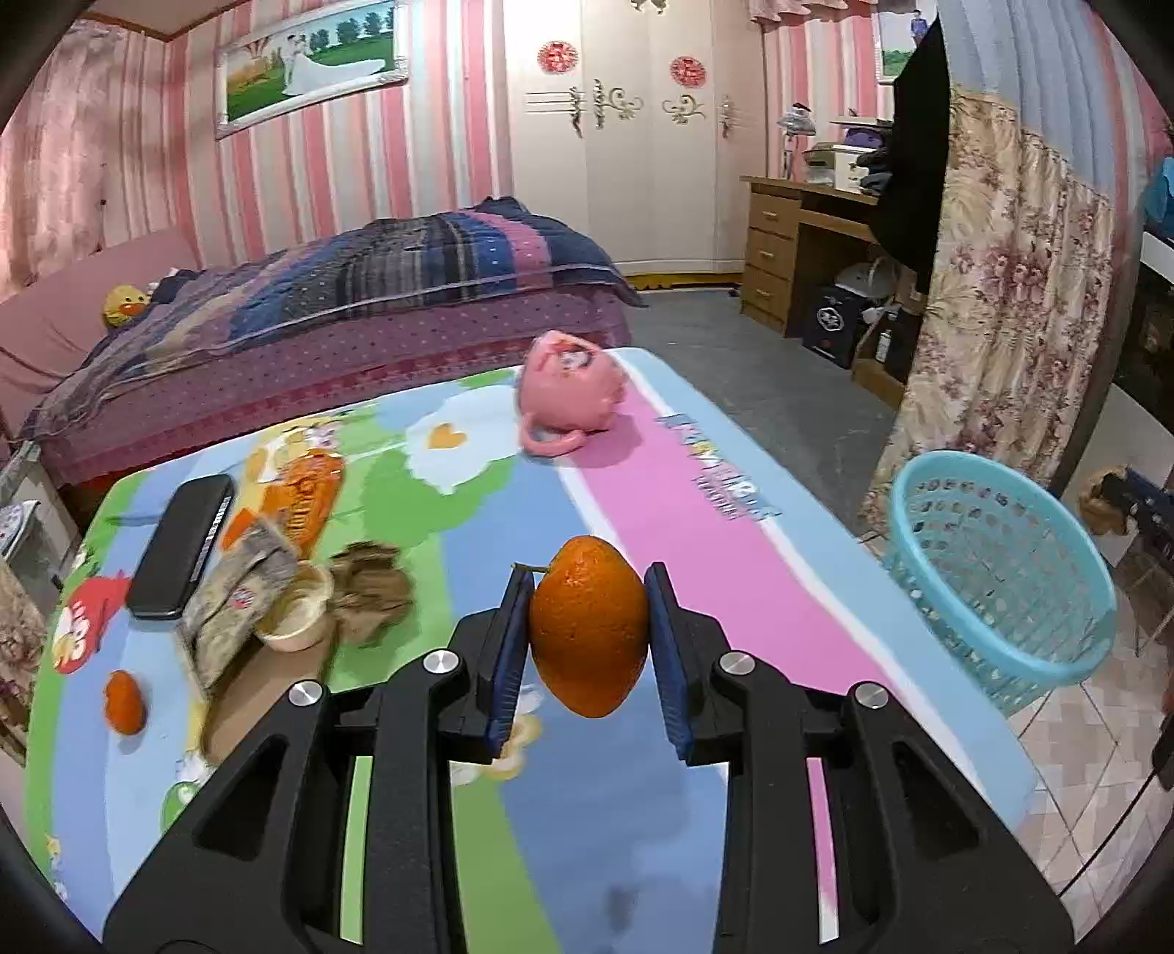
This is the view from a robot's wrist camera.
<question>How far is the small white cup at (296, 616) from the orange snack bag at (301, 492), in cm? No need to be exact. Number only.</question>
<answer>13</answer>
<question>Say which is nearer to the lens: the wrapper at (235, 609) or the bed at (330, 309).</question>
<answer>wrapper</answer>
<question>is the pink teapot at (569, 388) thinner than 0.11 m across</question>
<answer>Yes.</answer>
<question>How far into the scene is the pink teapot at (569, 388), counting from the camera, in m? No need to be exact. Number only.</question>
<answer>0.34</answer>
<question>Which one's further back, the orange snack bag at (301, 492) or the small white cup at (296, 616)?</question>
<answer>orange snack bag</answer>
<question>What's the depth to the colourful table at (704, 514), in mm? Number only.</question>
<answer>297</answer>
